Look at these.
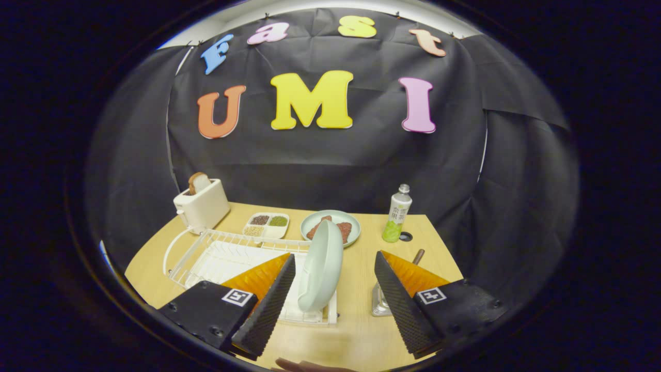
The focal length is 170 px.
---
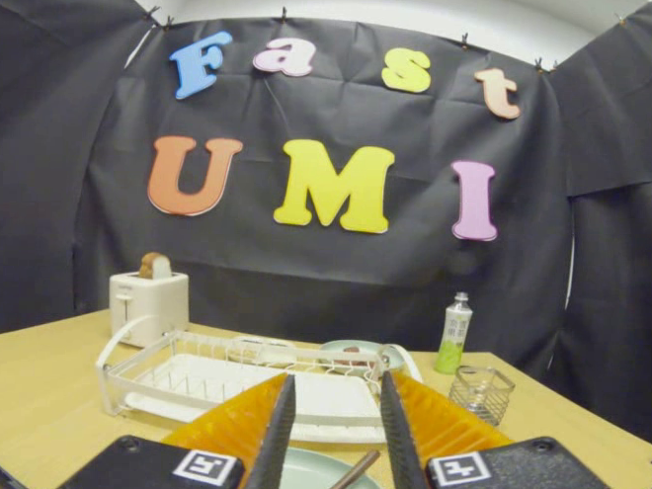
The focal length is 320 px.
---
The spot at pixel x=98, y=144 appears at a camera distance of 36.3 inches.
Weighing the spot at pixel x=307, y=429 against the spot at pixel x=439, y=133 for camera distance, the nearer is the spot at pixel x=307, y=429.
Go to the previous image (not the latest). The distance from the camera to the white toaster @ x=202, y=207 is 17.3 inches.
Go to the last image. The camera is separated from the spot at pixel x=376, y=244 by 37.6 inches.
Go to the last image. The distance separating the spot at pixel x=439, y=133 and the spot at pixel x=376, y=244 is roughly 19.5 inches.
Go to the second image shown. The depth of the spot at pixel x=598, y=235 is 30.6 inches.
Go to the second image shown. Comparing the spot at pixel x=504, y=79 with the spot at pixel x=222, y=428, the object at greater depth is the spot at pixel x=504, y=79.
